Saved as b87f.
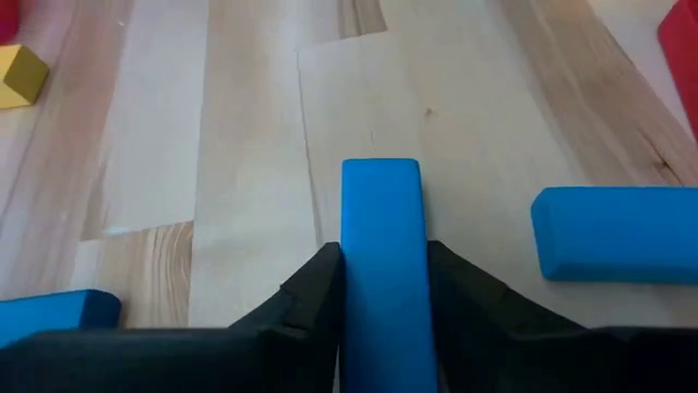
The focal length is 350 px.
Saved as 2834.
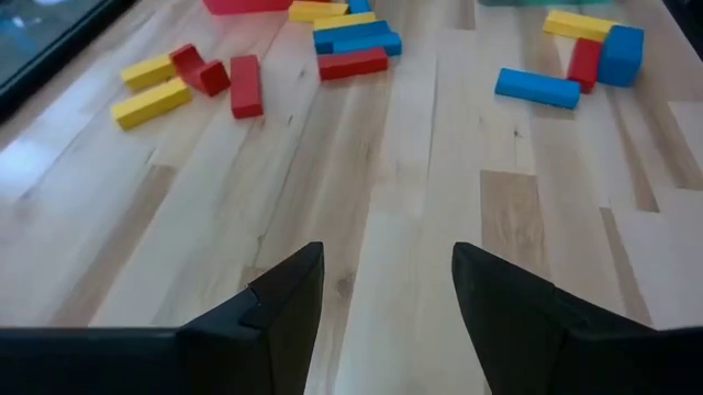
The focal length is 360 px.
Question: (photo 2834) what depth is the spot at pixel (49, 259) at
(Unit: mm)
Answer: 274 millimeters

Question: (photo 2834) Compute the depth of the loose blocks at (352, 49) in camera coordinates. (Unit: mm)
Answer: 395 millimeters

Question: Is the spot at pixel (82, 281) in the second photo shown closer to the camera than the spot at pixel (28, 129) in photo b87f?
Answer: no

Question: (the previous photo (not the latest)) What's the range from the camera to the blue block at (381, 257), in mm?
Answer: 93 millimeters

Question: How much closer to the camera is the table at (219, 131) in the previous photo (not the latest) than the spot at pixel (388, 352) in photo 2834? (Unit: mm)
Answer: 82 millimeters

